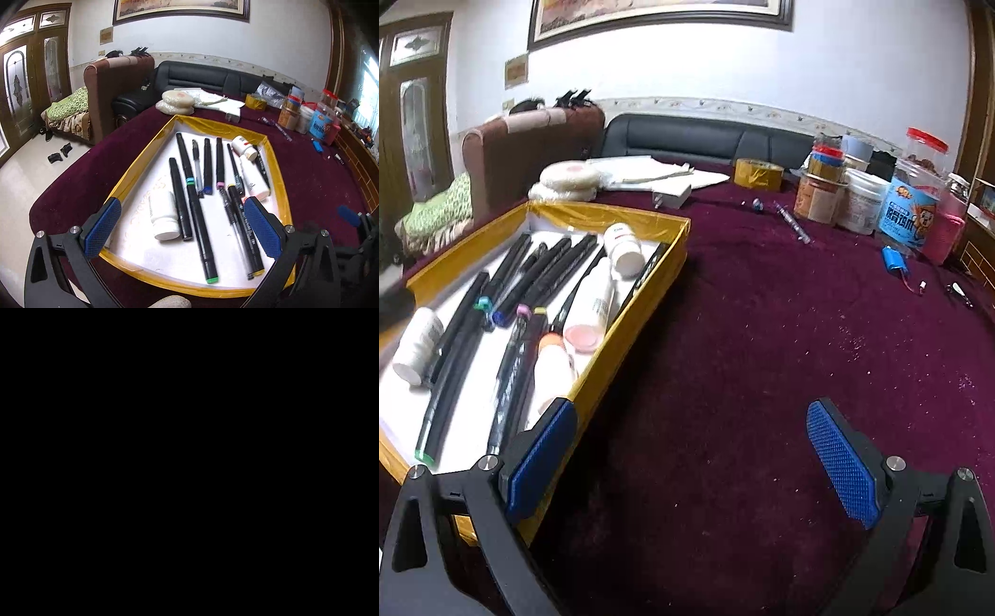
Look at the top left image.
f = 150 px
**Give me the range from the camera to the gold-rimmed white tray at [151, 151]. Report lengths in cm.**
25.3 centimetres

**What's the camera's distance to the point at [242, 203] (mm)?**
192 millimetres

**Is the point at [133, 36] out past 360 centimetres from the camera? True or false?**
false

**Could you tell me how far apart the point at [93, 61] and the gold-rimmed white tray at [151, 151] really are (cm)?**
274.7 centimetres

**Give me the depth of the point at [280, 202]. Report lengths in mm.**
179 millimetres

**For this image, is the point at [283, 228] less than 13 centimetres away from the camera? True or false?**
true

